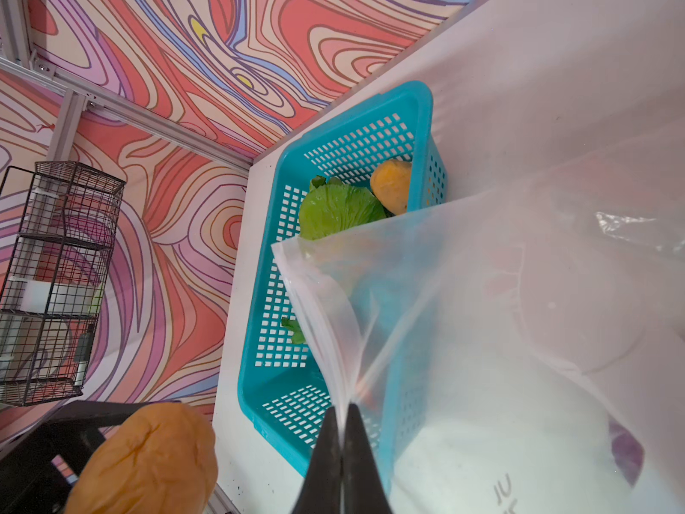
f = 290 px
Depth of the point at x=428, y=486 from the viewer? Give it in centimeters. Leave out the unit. 26.5
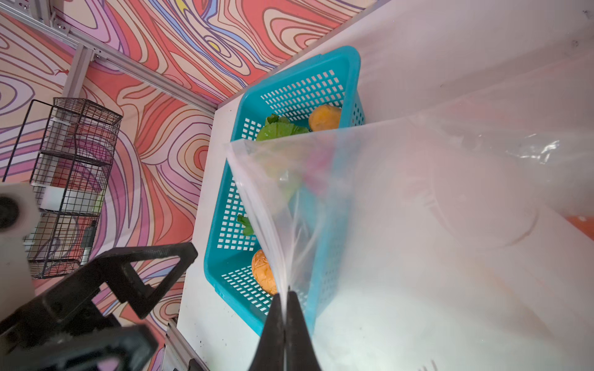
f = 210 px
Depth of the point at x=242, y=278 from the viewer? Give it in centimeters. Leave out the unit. 36.5
